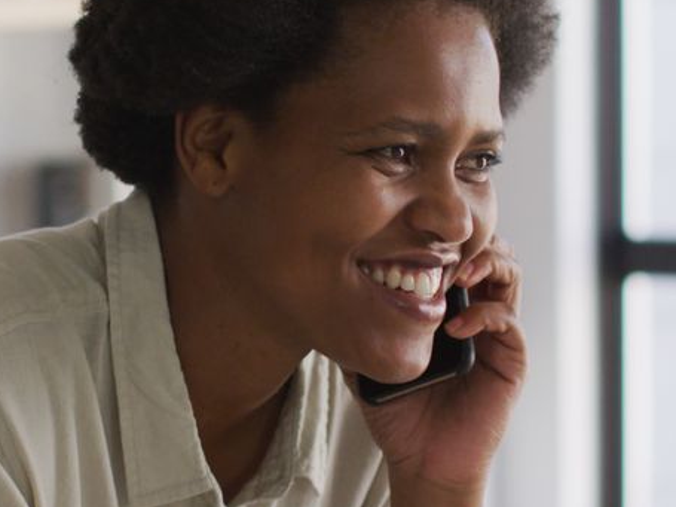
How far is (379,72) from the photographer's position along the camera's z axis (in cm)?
115

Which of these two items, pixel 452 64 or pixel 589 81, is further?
pixel 589 81

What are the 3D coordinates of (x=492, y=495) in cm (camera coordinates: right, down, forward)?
(25, 39, 320)

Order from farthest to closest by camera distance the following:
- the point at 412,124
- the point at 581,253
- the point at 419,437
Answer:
the point at 581,253, the point at 419,437, the point at 412,124

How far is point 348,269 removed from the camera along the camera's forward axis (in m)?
1.15

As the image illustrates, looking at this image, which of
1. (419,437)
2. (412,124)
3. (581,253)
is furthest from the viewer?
(581,253)

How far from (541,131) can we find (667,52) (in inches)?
13.5

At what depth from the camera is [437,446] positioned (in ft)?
4.45

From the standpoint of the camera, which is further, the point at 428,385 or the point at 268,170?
the point at 428,385

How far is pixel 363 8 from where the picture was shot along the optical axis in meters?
1.16

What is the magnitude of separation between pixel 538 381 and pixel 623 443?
29 centimetres

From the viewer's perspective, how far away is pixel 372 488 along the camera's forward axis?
4.61ft

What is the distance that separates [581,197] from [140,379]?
2.09m

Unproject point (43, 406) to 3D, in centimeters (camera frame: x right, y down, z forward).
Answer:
(-17, 9, 112)

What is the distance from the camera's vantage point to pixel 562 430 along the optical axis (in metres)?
3.17

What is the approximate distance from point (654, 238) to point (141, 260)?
2.22 metres

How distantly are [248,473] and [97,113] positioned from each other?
26cm

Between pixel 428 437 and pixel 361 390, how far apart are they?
0.19 ft

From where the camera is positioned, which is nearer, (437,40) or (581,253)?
(437,40)

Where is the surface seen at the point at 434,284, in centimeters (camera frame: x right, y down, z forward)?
(6, 2, 117)

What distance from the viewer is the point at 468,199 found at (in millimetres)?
1194

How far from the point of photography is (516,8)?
1247 mm

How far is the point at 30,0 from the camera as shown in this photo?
285 centimetres
